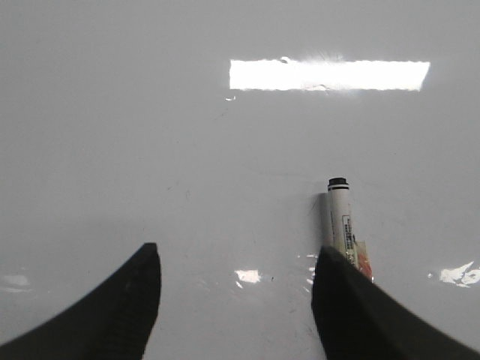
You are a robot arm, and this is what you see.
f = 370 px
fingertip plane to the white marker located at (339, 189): 15.9 cm
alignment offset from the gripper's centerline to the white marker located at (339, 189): 7.8 cm to the right / 4.4 cm down
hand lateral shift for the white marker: 7.8 cm to the right
